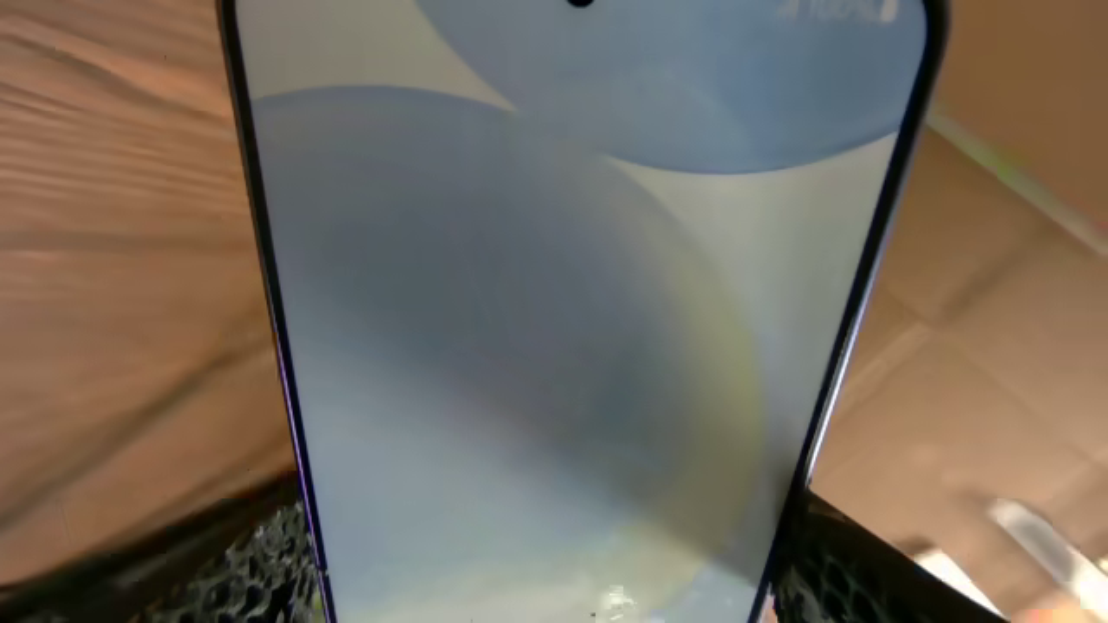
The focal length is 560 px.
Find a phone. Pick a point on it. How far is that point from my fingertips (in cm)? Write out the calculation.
Where the fingertips would meet: at (550, 511), depth ≈ 9.5 cm
Phone: at (575, 182), depth ≈ 6.7 cm
Forward = object depth - fingertip depth = 6.7 - 9.5 = -2.8 cm
Right of the fingertips ≈ 0.3 cm
Down from the fingertips ≈ -4.9 cm
Total distance = sqrt(forward^2 + right^2 + down^2) = sqrt((-2.8)^2 + 0.3^2 + (-4.9)^2) = 5.7 cm
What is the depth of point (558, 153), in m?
0.07
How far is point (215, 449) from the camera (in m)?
0.40
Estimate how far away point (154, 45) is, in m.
0.18
